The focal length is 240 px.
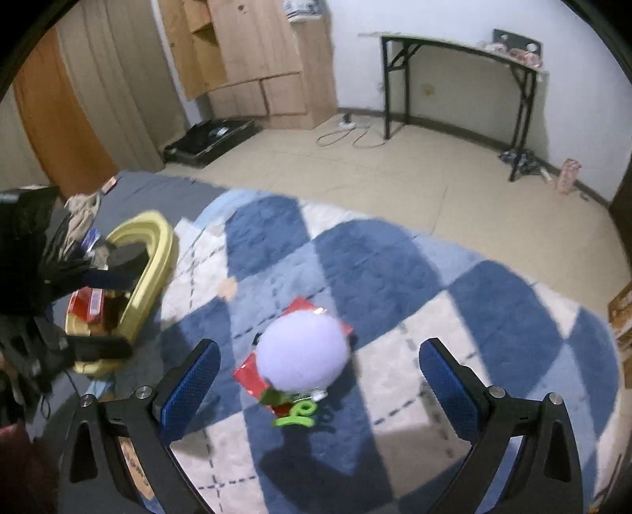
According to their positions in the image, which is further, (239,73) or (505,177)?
(239,73)

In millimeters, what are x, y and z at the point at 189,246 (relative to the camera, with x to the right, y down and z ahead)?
(-174, -39, 297)

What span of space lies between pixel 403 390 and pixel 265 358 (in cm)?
10.5

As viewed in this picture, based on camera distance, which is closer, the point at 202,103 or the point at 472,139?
the point at 472,139

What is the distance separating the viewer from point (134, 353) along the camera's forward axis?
229 millimetres

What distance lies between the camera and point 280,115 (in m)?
1.47

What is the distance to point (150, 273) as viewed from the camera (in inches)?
9.78

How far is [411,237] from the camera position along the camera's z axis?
9.44 inches

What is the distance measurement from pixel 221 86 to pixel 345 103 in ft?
3.25

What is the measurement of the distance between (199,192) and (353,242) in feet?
0.97

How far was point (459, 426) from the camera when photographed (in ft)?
0.21

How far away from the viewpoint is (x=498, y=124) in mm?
1017

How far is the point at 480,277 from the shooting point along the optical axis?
0.651 feet

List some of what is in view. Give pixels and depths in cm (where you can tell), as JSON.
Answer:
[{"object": "yellow basin", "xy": [156, 253], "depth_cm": 26.4}, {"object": "blue-and-white checked blanket", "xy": [375, 272], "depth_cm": 22.5}, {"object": "black-legged table", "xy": [454, 47]}, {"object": "grey sheet", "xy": [158, 190], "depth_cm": 42.5}]

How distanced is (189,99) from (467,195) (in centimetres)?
203.1

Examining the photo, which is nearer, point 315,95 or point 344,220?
point 344,220

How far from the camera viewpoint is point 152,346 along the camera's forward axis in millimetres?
229

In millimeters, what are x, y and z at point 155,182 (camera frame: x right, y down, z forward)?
(-383, -217, 452)
